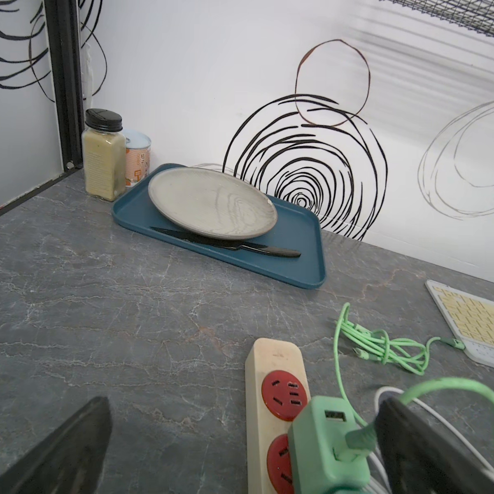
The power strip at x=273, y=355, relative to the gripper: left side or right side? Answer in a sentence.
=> Horizontally, the power strip at x=273, y=355 is offset from the gripper to the right.
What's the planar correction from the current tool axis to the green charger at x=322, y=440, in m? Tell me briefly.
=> Move 0.04 metres to the right and 0.06 metres down.
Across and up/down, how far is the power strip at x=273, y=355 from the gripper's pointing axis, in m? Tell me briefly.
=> Shift 0.02 metres to the right and 0.10 metres down.
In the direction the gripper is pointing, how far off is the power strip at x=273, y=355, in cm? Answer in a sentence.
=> The gripper's remaining advance to be level with the power strip at x=273, y=355 is 11 centimetres.
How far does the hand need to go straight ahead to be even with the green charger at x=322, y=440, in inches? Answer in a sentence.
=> The forward offset of the green charger at x=322, y=440 from the gripper's fingertips along the tool axis is 1 inch.
